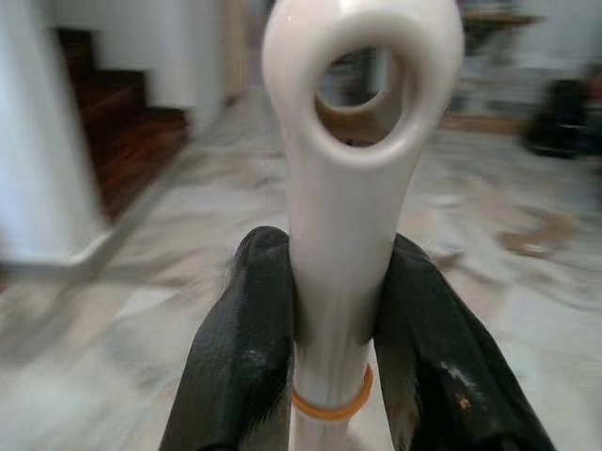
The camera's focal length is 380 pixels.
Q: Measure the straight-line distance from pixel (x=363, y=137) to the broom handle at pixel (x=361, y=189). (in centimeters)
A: roughly 1.2 cm
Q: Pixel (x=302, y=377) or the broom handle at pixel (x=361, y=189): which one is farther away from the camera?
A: pixel (x=302, y=377)
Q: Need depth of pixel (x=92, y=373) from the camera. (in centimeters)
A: roughly 88.2 cm
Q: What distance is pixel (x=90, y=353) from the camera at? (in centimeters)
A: roughly 91.8 cm
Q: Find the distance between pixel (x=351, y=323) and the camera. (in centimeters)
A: roughly 8.2 cm
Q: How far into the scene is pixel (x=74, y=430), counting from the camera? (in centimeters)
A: roughly 79.9 cm
